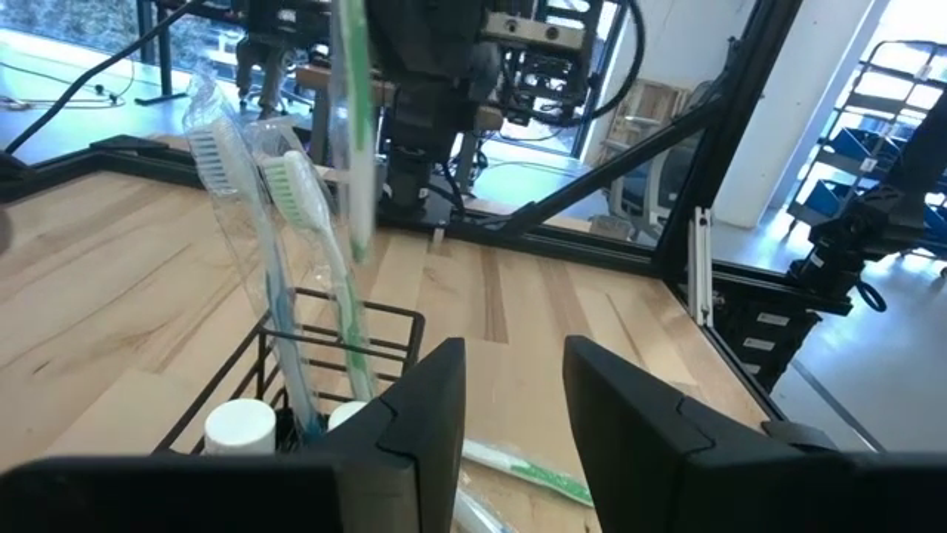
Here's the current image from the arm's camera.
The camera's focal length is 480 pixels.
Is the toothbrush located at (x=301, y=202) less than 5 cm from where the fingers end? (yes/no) no
